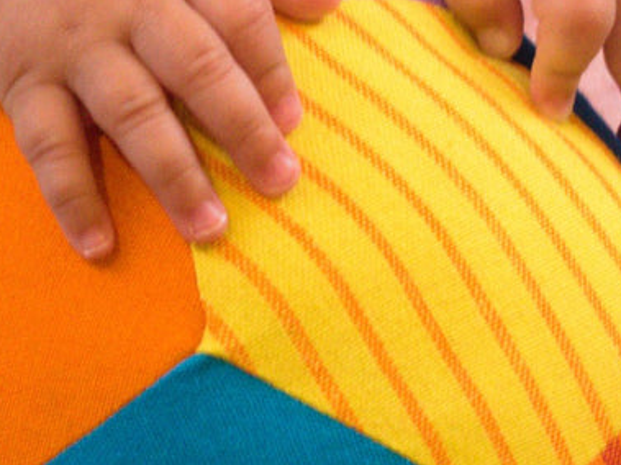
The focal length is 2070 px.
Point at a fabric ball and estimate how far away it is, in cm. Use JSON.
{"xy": [259, 449], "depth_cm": 37.4}
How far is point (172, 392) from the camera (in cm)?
37.7
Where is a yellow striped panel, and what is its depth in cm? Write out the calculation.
Location: (449, 264)
Opposite edges: (287, 53), (616, 431)
Size in the image = sqrt((616 - 287)^2 + (431 - 53)^2) = 501 px
True size: about 9.3 cm
Distance = focal length * true size / size in the image = 2070 * 9.3 / 501 = 38.4 cm
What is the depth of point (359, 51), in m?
0.405
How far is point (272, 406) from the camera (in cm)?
37.5
